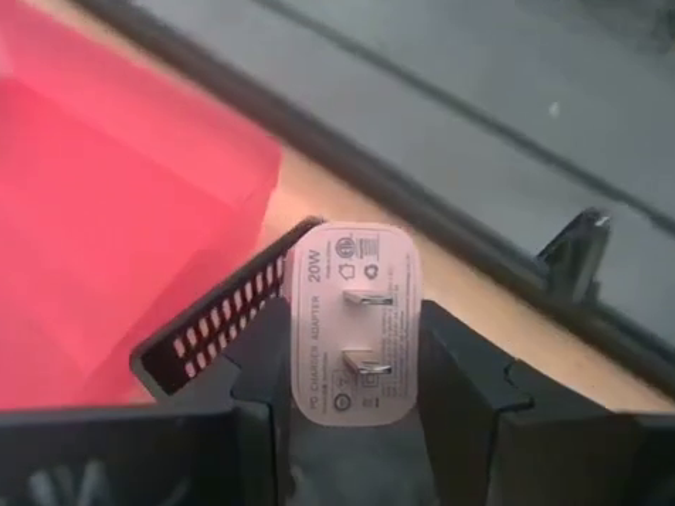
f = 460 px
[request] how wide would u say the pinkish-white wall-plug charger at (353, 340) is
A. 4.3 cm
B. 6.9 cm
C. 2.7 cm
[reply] C
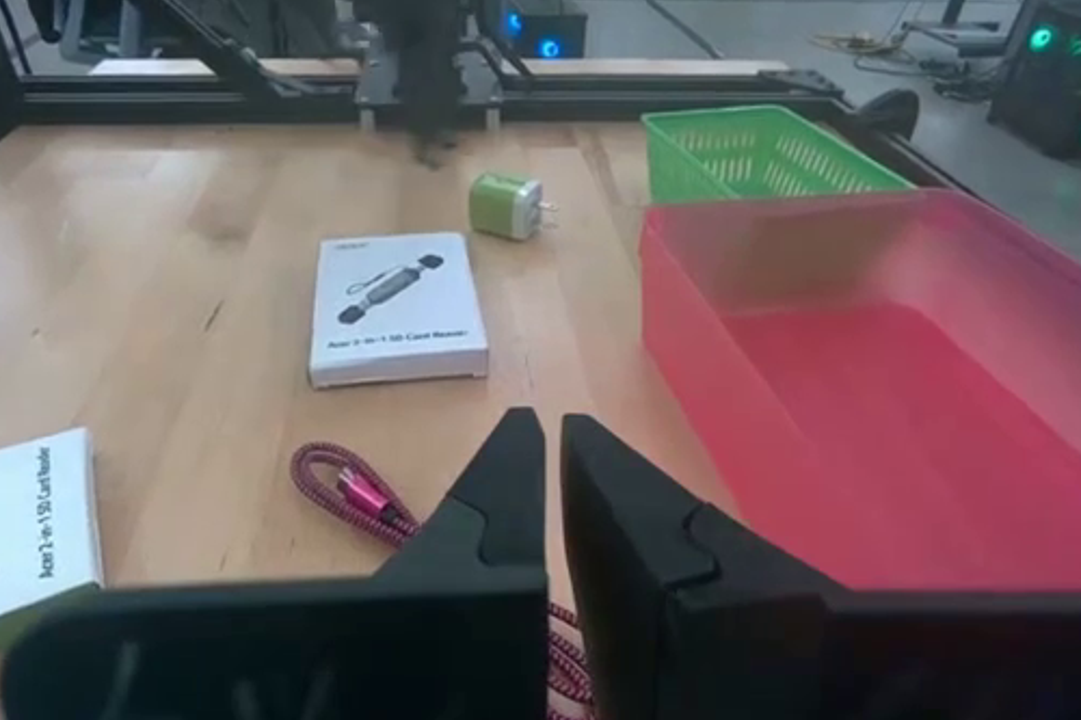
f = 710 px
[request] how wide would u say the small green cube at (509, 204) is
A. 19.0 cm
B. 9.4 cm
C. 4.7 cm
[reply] C
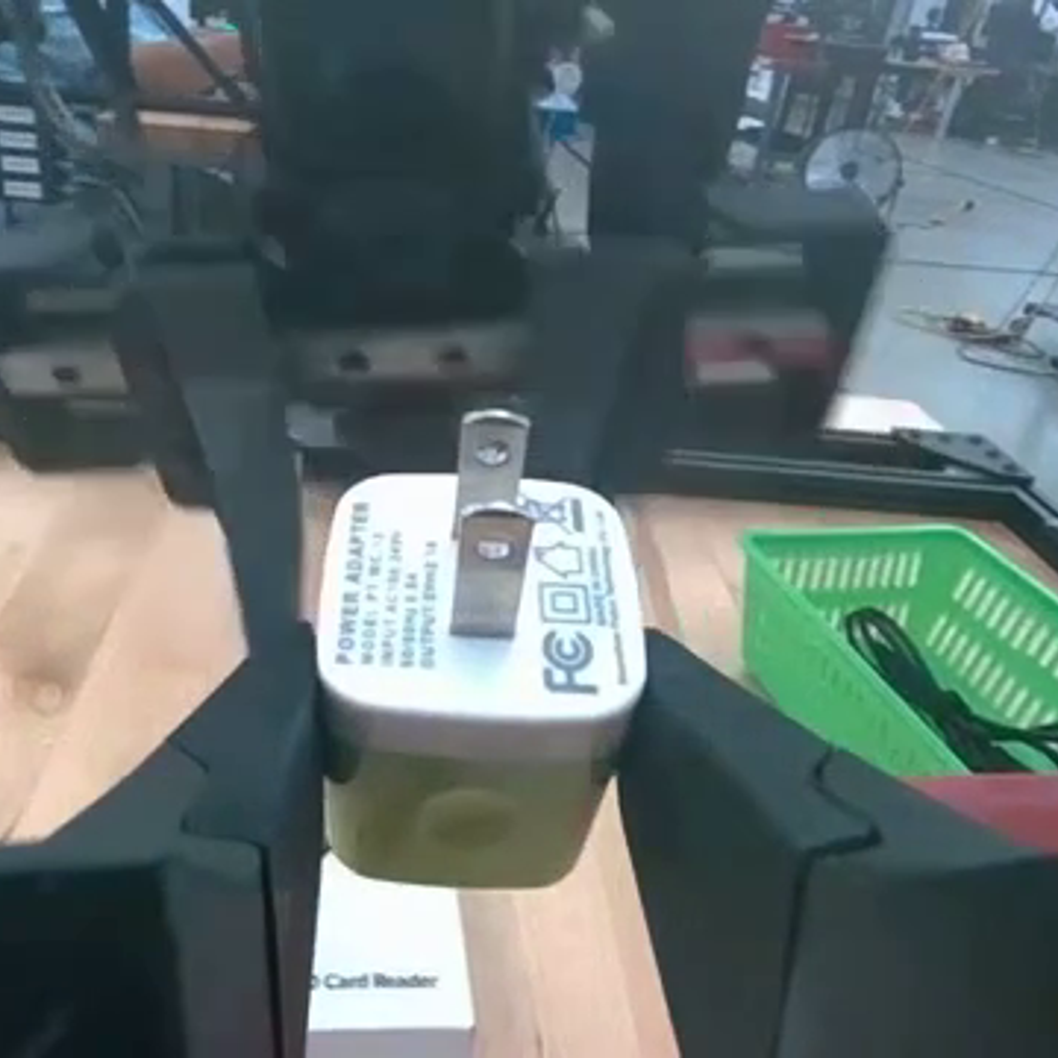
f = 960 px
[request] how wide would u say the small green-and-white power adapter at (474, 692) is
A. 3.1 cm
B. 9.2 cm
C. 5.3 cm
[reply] A
